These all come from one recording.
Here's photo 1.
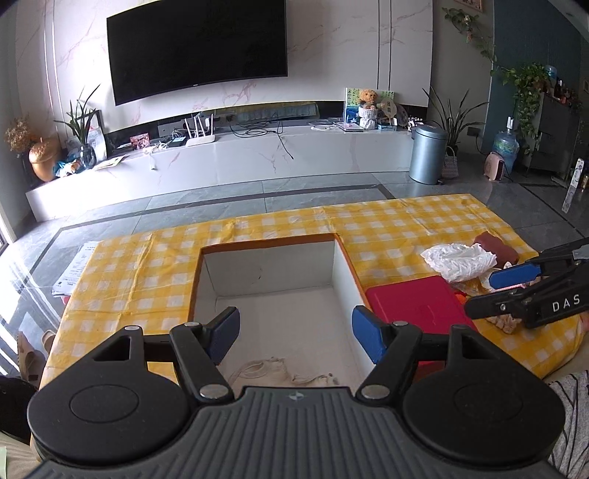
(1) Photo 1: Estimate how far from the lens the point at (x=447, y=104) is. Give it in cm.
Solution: Roughly 186.7 cm.
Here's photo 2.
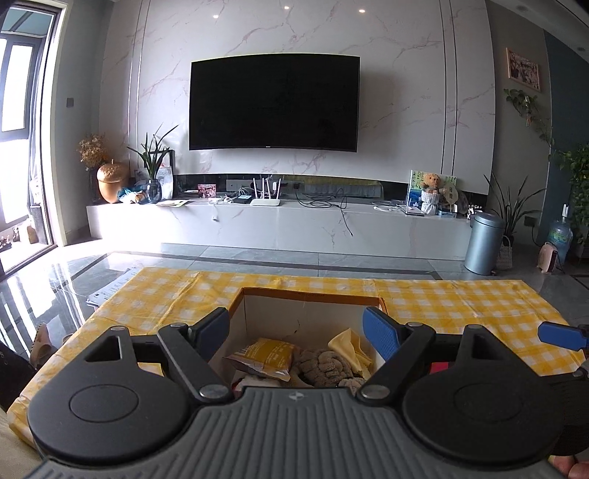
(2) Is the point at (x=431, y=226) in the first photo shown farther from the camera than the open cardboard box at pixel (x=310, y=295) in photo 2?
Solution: Yes.
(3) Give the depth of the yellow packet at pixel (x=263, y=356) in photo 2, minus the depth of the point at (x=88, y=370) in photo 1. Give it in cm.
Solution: 27.4 cm.
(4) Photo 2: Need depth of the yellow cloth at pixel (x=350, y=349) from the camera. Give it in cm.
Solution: Roughly 36.7 cm.
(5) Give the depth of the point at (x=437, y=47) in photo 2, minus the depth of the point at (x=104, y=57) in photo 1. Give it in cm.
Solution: 24.5 cm.
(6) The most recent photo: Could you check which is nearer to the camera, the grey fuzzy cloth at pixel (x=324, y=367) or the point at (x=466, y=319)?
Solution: The grey fuzzy cloth at pixel (x=324, y=367).
